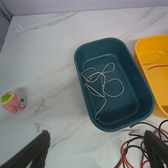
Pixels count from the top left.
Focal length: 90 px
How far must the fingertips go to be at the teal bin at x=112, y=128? about 12.7 cm
